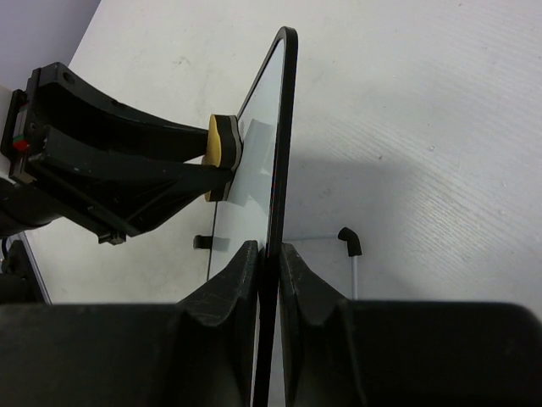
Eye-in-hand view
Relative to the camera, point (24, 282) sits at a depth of 54.2cm.
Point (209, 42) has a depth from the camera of 41.0cm.
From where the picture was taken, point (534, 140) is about 22.1cm away.
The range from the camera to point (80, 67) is 58.7cm.
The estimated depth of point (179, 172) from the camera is 22.0cm.
